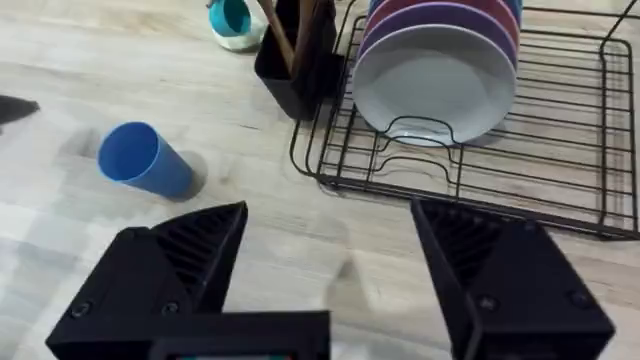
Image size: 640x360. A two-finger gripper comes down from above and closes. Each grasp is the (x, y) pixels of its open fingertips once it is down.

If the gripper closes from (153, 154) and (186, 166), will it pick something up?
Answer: Yes

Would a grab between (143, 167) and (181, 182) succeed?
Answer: Yes

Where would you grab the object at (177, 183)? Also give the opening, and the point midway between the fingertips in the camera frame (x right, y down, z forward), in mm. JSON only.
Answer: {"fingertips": [[138, 198], [178, 141]], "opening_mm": 82, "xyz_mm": [-199, -7, 440]}

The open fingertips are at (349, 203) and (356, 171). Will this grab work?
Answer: Yes

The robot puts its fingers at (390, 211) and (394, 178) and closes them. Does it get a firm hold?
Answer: No

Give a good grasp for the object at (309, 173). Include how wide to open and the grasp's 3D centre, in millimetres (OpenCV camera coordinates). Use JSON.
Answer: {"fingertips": [[331, 201], [344, 164]], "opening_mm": 50, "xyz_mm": [18, 10, 458]}

